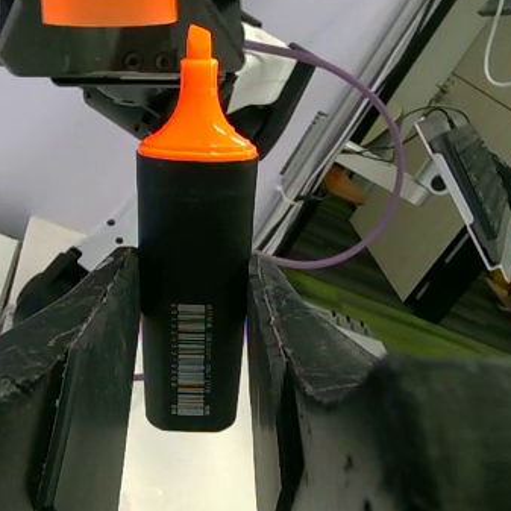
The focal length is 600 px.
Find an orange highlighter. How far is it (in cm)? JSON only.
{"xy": [194, 166], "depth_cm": 12.8}
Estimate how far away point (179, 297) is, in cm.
13.8
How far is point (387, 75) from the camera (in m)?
0.714
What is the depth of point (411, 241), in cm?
342.7
